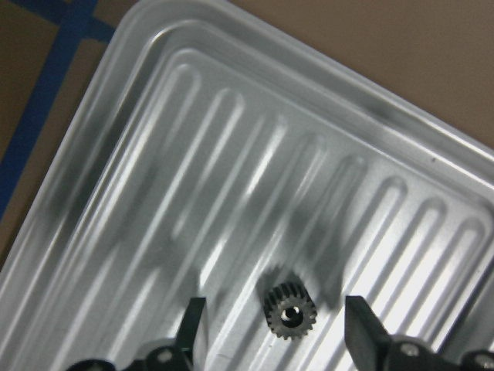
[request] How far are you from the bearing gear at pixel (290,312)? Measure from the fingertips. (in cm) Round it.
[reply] roughly 1 cm
